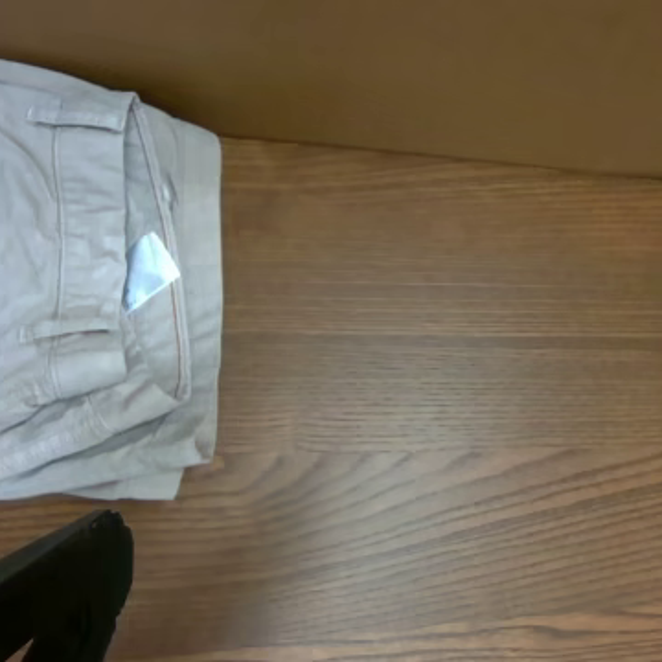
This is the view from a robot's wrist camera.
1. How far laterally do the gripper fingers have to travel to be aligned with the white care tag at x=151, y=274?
Left 17.6cm
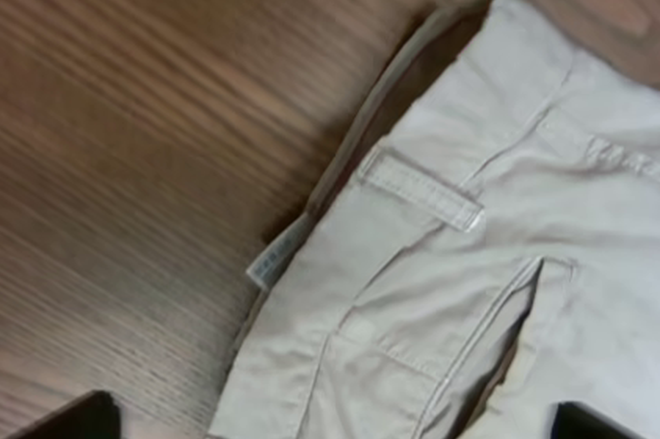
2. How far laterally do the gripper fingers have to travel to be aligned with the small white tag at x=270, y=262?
Left 3.0cm
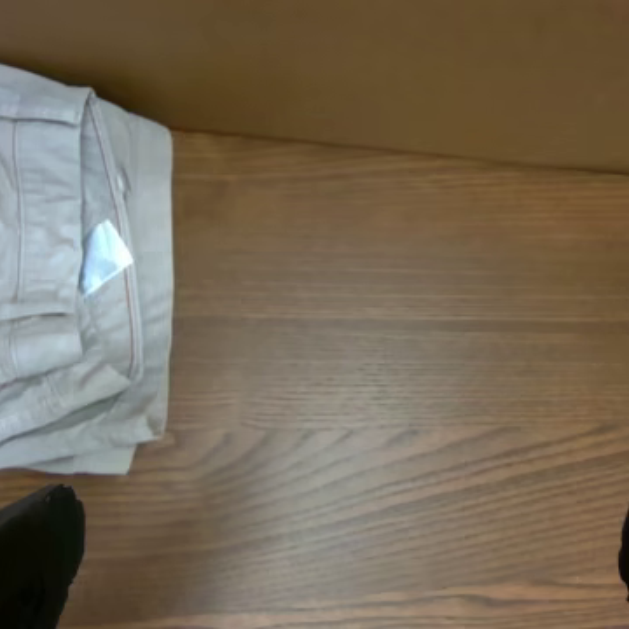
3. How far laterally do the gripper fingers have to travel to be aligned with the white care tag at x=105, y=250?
Left 17.5cm
